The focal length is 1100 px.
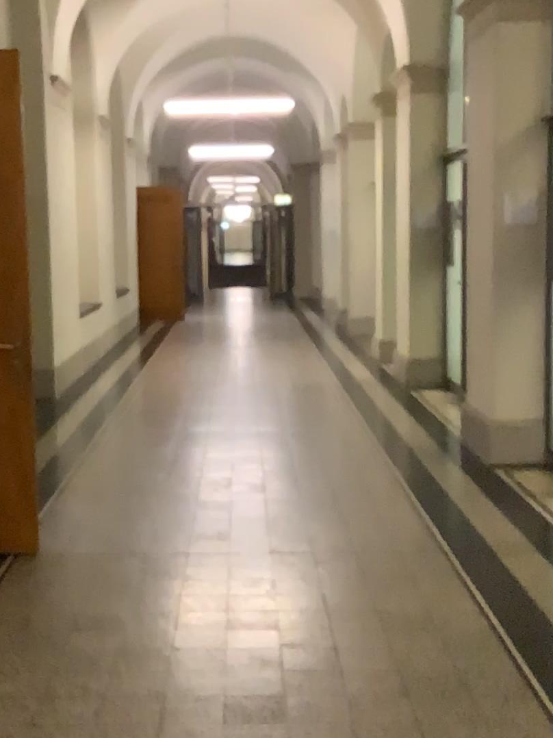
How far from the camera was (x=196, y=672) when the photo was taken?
149 inches

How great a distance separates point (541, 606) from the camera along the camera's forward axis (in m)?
4.47

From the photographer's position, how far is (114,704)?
353cm

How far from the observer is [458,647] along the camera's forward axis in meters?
4.04

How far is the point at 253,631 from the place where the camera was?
13.6 feet
